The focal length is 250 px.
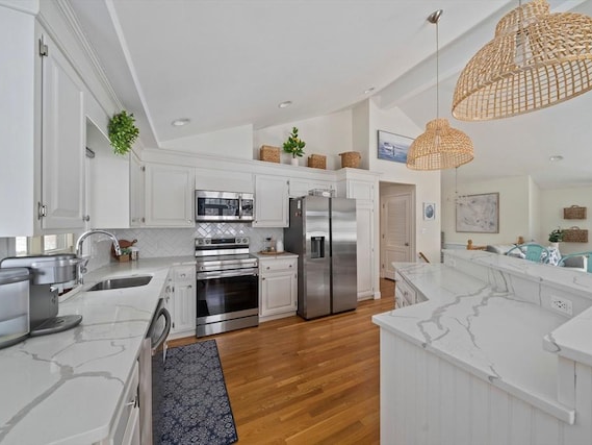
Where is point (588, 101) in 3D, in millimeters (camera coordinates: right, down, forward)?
(4273, -1762, 3428)

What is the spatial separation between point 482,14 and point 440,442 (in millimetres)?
3246

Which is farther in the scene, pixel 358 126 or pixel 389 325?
pixel 358 126

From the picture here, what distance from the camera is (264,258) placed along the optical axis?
335cm

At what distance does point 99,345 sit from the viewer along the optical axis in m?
0.99

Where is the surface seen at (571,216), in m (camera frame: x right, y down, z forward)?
(6.28, -0.14, 5.36)

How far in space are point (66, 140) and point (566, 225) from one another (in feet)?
27.9

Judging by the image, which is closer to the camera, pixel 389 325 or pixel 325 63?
pixel 389 325

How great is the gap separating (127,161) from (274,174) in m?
1.82

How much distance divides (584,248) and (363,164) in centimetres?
553

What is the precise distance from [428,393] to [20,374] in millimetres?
1387

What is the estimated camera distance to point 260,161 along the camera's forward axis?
3.66 metres

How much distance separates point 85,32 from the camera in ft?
4.23

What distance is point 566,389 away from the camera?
2.01 feet

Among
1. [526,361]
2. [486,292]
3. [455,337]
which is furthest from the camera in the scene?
[486,292]

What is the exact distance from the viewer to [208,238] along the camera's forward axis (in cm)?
348

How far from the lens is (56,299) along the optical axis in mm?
1216

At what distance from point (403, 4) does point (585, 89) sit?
1.28m

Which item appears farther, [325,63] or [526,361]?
[325,63]

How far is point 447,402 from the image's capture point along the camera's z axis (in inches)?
34.8

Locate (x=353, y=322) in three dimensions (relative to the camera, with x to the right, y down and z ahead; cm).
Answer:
(79, 136, 336)

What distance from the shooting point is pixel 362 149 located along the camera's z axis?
4470mm

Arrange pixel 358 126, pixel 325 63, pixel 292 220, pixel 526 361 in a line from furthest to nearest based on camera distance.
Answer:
1. pixel 358 126
2. pixel 292 220
3. pixel 325 63
4. pixel 526 361
